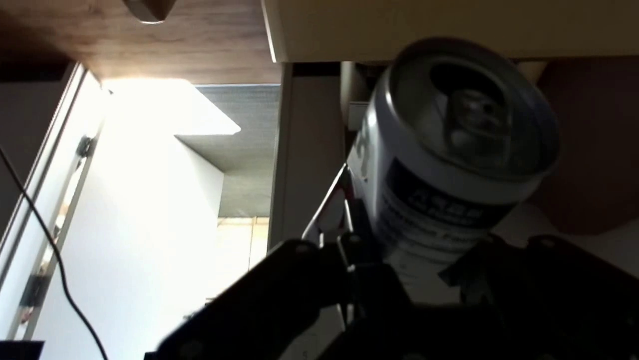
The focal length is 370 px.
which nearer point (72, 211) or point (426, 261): Point (426, 261)
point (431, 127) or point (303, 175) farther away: Point (303, 175)
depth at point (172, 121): 229 cm
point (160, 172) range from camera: 244 cm
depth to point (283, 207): 151 cm
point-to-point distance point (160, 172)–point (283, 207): 131 cm
